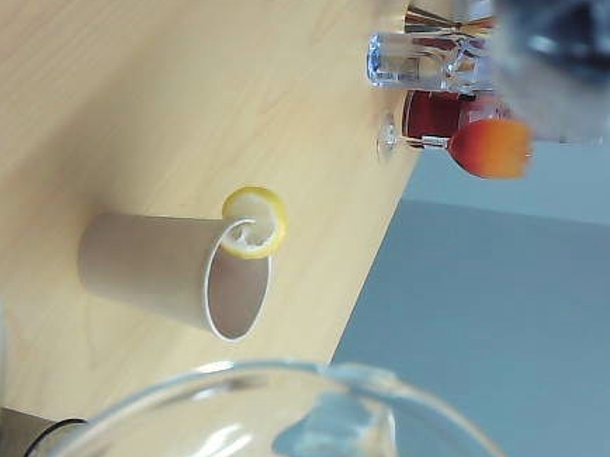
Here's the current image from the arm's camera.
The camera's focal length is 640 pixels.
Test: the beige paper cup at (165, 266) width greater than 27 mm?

Yes.

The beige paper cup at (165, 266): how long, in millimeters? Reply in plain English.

A ruler laid along the beige paper cup at (165, 266) would read about 111 mm.

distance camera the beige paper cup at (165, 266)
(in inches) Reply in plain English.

Seen from the camera, the beige paper cup at (165, 266) lies at a depth of 14 in.

